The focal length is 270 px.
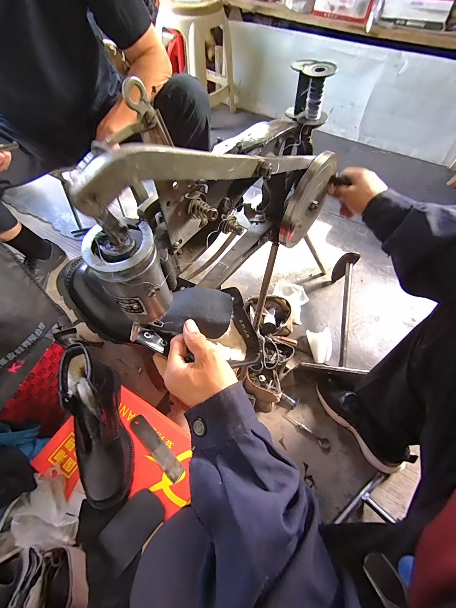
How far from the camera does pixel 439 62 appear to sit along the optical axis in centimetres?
99.5

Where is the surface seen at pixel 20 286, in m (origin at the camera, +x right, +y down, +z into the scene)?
(-0.423, -0.036, 0.543)

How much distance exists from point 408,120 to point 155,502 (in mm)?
1725

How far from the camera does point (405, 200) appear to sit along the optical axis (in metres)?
0.419

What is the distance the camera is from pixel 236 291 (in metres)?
0.423

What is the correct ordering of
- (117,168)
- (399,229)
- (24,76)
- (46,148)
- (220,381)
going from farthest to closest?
(46,148) > (24,76) > (399,229) > (220,381) > (117,168)

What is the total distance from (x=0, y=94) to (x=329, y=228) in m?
1.078

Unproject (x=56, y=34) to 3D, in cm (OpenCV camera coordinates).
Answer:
(-35.9, -56.3, 55.7)

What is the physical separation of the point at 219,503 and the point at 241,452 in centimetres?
5.0

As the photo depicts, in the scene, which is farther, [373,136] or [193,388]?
[373,136]

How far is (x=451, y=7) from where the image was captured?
2.842ft

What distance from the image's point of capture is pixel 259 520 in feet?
0.733

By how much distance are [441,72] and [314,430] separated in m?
1.374

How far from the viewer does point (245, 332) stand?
443 mm

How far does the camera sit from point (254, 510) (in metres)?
0.229

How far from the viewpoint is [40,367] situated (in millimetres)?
558

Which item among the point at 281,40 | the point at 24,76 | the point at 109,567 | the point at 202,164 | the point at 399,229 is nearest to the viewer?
the point at 202,164

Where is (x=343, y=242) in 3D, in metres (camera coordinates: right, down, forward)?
(0.464, -0.247, 1.073)

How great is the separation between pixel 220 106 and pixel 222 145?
1.607 m

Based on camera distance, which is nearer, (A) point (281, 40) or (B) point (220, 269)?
(B) point (220, 269)

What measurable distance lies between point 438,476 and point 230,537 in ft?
1.058

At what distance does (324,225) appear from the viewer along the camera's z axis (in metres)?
1.119
